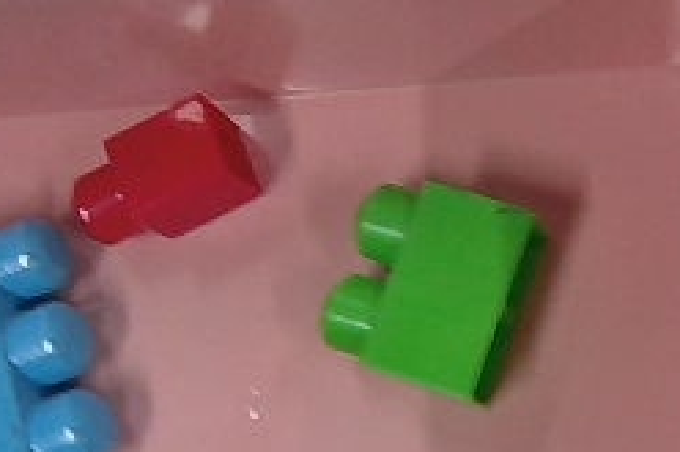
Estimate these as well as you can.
<question>Width of the red block greater than 3 cm? (yes/no)</question>
<answer>Yes.</answer>
<question>What's the distance from my viewpoint to the red block (cm)? Leave out the unit.</question>
<answer>42.7</answer>
<question>Along its longest axis, how long is the red block (cm)? Leave out the unit.</question>
<answer>6.3</answer>
